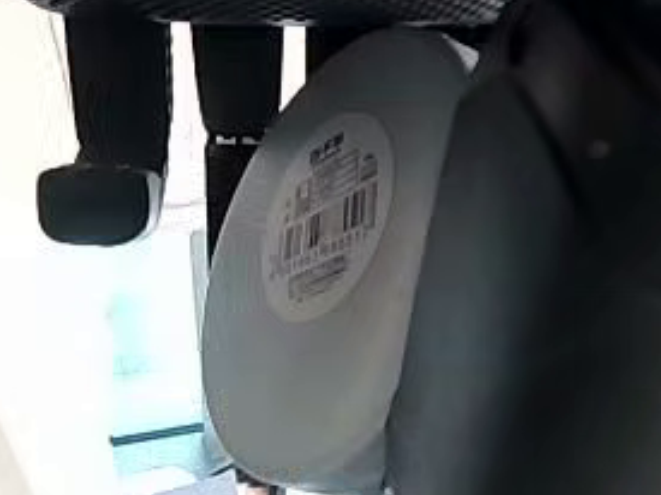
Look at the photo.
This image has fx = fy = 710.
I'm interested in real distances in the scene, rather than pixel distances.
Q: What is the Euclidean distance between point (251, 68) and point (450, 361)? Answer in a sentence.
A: From point (251, 68) to point (450, 361) it is 9.3 centimetres.
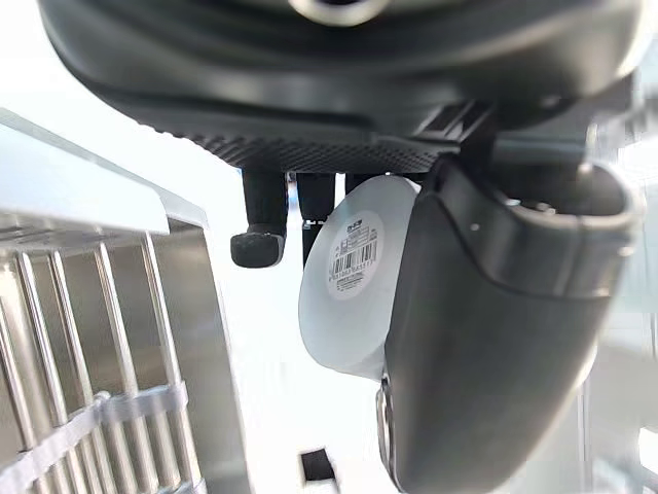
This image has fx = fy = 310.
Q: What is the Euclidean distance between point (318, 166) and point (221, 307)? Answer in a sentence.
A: From point (318, 166) to point (221, 307) it is 30.2 centimetres.
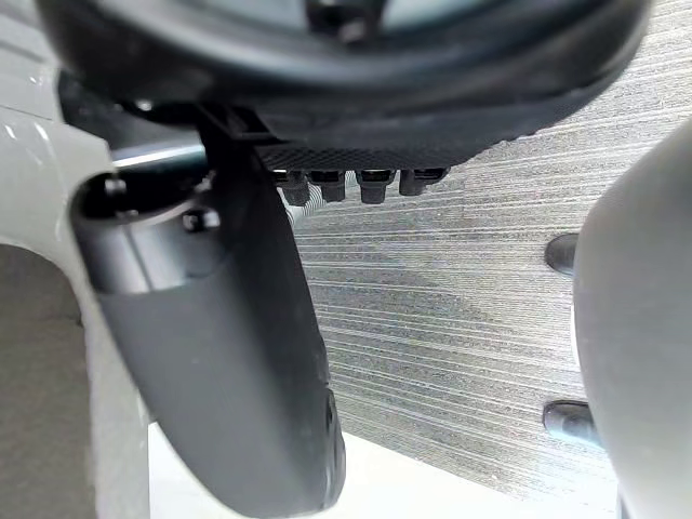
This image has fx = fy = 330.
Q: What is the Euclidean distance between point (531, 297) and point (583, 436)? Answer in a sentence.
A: From point (531, 297) to point (583, 436) it is 24.0 centimetres.
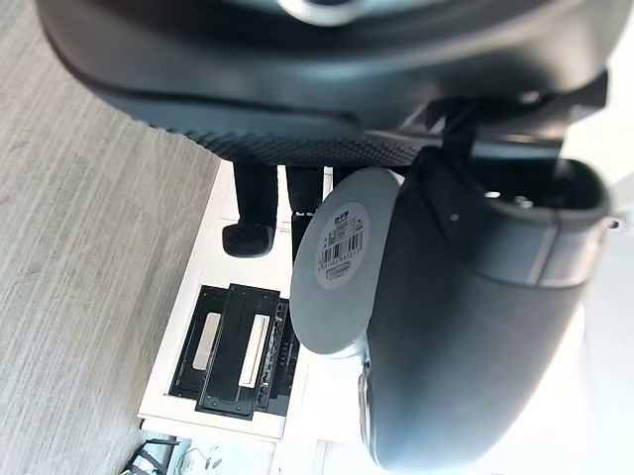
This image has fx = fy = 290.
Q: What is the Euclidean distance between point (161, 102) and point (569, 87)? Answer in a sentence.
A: From point (161, 102) to point (569, 87) it is 6.3 centimetres.
